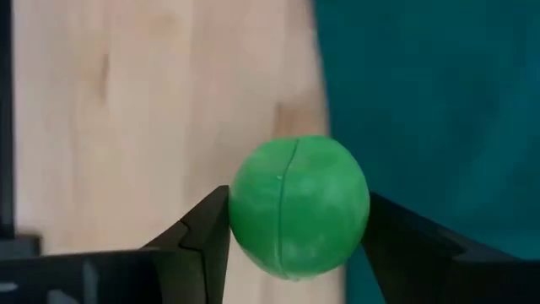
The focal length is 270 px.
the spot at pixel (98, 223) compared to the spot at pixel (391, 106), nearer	spot at pixel (391, 106)
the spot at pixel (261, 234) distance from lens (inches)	3.1
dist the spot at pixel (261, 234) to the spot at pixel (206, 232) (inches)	0.7
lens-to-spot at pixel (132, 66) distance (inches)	5.6
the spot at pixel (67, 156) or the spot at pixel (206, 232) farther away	spot at pixel (67, 156)
